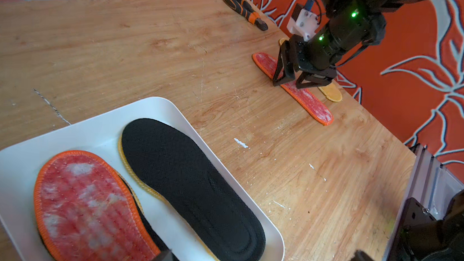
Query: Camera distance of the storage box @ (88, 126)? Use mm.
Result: around 223 millimetres
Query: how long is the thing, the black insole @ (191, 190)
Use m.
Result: around 0.234 metres
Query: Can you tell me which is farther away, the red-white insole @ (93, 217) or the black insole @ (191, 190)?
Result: the black insole
